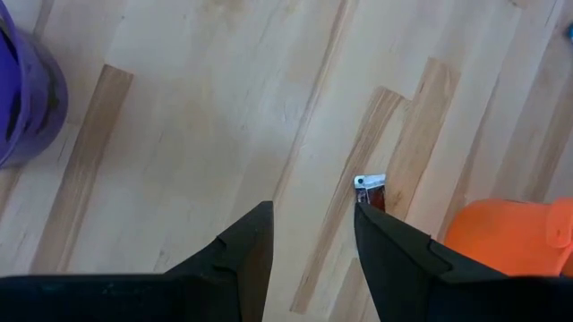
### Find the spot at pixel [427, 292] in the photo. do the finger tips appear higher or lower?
higher

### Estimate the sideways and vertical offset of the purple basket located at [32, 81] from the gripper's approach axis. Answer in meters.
0.155 to the left / 0.044 up

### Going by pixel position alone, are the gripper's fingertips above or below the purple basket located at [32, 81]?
below

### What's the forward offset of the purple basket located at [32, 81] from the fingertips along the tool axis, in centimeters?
7.1

